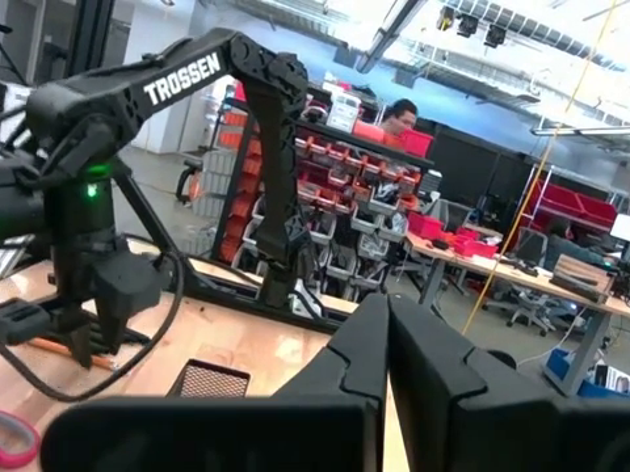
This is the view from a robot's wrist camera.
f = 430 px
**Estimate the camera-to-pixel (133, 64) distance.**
0.43 metres

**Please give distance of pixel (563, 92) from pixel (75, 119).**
5.24 metres

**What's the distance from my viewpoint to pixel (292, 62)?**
0.53 metres

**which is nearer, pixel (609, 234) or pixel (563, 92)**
Pixel (609, 234)

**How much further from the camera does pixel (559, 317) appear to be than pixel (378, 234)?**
1.53 metres

